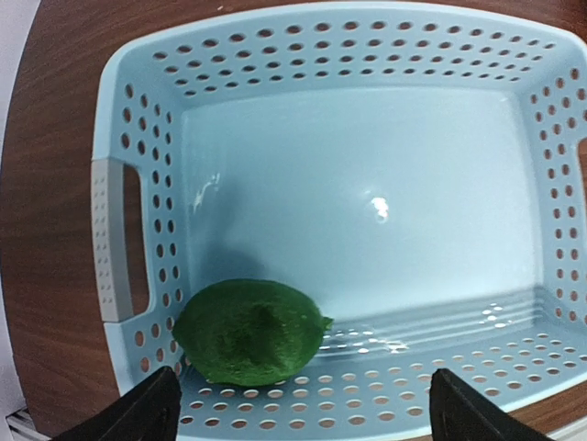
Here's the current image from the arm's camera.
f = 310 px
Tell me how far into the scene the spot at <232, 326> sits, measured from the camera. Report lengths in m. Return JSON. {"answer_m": 0.148}
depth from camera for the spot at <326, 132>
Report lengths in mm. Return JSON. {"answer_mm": 203}
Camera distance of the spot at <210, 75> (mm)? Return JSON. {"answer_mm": 166}
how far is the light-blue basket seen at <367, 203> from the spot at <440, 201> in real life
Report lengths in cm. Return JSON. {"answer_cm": 5.3}
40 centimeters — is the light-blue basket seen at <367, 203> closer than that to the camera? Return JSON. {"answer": true}
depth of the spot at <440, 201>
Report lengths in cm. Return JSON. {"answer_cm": 19.8}
